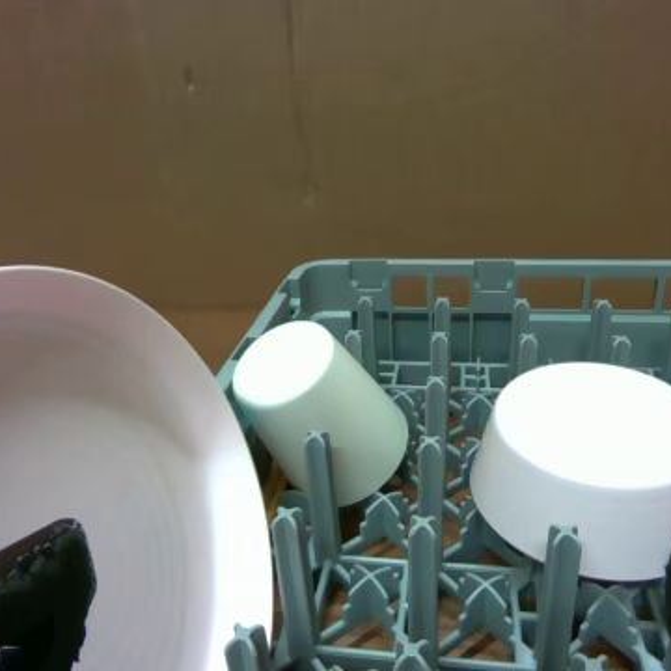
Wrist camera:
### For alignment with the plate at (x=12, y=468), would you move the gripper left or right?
left

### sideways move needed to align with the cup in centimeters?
2.5 centimetres to the left

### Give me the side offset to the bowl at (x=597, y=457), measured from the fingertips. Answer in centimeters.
9.3 centimetres to the right

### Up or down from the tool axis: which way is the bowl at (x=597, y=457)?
down

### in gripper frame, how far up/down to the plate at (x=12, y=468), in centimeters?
4.5 centimetres down

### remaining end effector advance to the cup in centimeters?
18.0 centimetres

